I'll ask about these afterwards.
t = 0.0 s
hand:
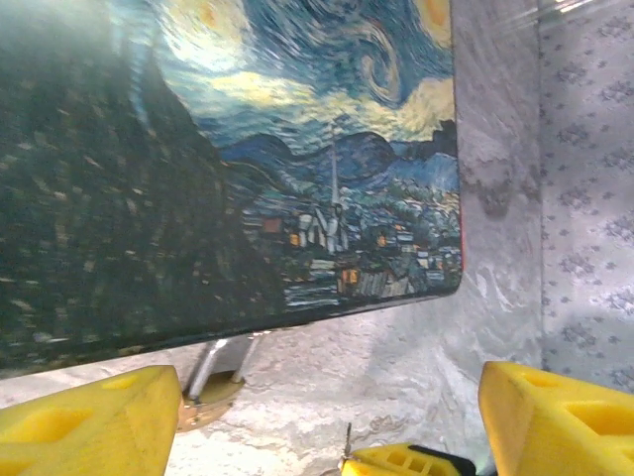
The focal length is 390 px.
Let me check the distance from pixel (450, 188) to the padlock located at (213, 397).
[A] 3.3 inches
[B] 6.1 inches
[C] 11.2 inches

B

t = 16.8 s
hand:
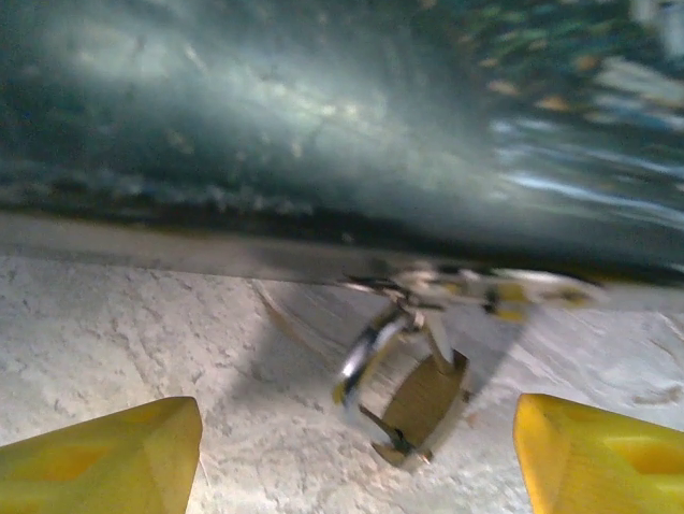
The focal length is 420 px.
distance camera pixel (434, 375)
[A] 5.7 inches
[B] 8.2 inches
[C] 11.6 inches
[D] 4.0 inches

D

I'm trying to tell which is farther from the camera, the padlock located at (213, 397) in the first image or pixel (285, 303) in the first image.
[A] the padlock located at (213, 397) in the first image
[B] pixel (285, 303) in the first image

A

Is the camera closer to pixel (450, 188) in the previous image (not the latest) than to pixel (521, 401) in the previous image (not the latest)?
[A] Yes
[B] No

B

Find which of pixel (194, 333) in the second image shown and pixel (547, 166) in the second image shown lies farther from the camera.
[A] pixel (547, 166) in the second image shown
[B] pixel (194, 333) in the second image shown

B

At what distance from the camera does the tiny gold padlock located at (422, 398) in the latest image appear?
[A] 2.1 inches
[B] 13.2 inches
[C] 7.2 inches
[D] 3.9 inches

D

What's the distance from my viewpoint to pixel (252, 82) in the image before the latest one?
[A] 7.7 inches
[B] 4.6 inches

B

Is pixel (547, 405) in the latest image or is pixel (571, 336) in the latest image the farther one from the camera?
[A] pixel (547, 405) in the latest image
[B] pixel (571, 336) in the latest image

B

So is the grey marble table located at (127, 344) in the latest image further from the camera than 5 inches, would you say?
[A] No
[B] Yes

A

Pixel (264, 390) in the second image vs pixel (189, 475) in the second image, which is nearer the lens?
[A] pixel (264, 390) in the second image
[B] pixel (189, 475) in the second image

B

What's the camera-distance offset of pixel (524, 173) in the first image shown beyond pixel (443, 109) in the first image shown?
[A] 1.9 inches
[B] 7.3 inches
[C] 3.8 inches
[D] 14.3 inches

D

